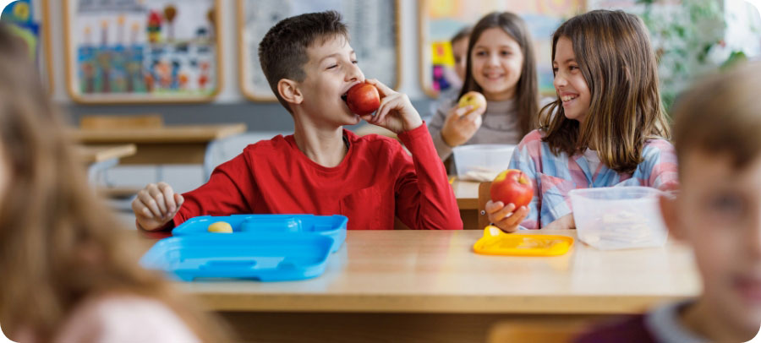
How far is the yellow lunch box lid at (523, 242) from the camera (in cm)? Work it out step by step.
Opposite edges: (477, 240), (571, 249)
Actual size ≈ 17.6 cm
Apparent size = √((571 - 477)² + (249 - 240)²) = 94 px
Focal length ≈ 710 px
Distance from the camera = focal length × actual size / apparent size = 710 × 17.6 / 94 = 132.9 cm
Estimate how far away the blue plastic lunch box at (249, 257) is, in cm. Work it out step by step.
Opposite edges: (141, 258), (328, 258)
Actual size ≈ 33.6 cm
Apparent size = 328 - 141 = 187 px
Distance from the camera = focal length × actual size / apparent size = 710 × 33.6 / 187 = 127.6 cm
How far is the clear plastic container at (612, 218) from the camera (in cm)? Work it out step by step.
Opposite edges: (573, 221), (661, 215)
Actual size ≈ 15.8 cm
Apparent size = √((661 - 573)² + (221 - 215)²) = 88 px
Distance from the camera = focal length × actual size / apparent size = 710 × 15.8 / 88 = 127.5 cm
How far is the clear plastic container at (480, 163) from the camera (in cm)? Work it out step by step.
Opposite edges: (453, 157), (512, 156)
Actual size ≈ 19.9 cm
Apparent size = √((512 - 453)² + (157 - 156)²) = 59 px
Distance from the camera = focal length × actual size / apparent size = 710 × 19.9 / 59 = 239.5 cm
